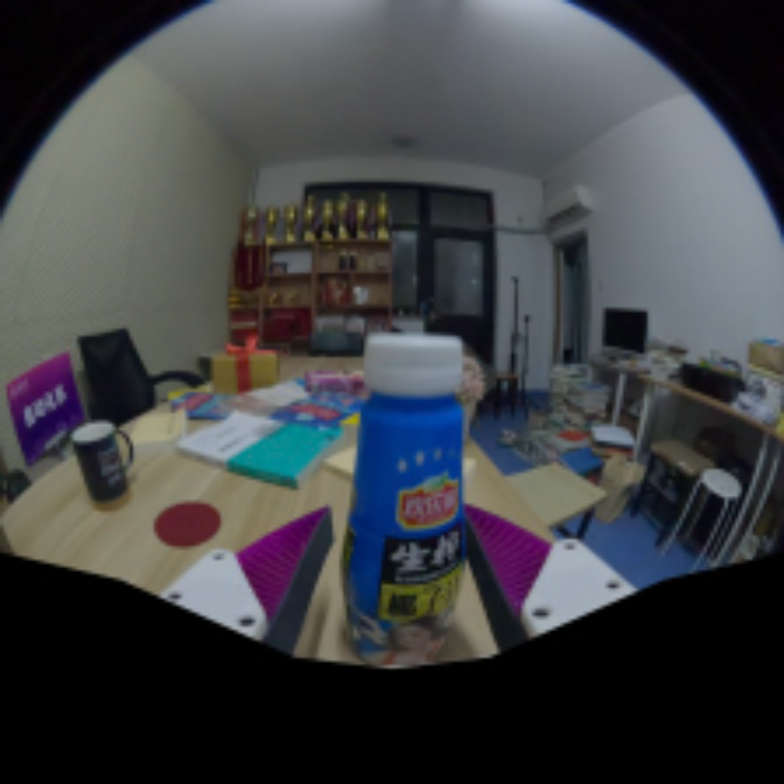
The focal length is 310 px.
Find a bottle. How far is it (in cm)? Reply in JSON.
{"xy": [404, 544], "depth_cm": 10.1}
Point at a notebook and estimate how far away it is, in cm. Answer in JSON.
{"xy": [288, 456], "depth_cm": 42.8}
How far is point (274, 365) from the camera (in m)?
0.82
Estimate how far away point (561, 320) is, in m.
3.42
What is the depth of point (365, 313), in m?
3.22
